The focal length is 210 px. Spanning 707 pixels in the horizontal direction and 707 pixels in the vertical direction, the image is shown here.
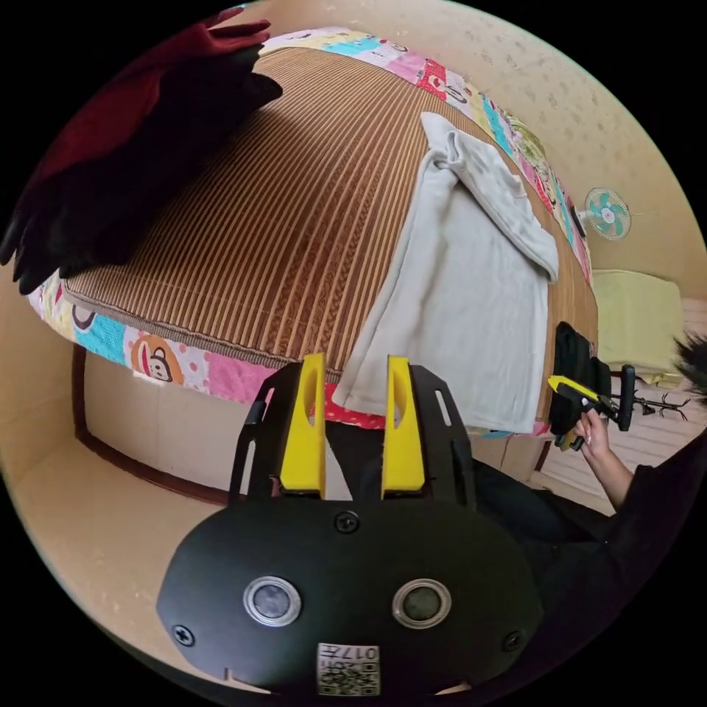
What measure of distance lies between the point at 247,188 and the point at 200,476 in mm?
1059

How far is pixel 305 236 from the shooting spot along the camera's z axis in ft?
0.61

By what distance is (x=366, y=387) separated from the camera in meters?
0.20

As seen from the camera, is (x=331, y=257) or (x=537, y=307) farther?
(x=537, y=307)

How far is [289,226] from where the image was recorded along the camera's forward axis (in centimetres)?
18.1

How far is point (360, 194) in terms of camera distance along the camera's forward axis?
0.667 feet

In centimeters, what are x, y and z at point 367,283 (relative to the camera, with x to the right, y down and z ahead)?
(1.3, -8.1, 20.8)

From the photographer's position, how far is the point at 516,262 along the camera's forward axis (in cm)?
32.2

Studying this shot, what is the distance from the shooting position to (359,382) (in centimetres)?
20.3

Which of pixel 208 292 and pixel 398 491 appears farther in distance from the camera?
pixel 208 292

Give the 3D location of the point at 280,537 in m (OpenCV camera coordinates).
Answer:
(-0.020, 0.046, 0.041)

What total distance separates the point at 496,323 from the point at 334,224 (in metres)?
0.29

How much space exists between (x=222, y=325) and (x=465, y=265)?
32.0 cm

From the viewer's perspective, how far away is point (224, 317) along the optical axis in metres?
0.16

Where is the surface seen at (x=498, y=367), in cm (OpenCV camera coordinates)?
(24.3, 1.0, 30.4)

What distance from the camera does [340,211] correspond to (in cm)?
19.7

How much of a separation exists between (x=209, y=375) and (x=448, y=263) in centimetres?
31.5

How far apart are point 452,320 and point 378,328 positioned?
120mm

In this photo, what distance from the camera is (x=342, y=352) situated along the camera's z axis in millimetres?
203

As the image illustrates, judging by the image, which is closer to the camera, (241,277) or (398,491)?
(398,491)

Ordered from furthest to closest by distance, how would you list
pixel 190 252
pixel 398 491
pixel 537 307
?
pixel 537 307, pixel 190 252, pixel 398 491

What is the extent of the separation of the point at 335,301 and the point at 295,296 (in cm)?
3.9

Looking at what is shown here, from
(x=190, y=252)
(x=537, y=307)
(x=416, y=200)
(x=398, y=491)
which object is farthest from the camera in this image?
(x=537, y=307)
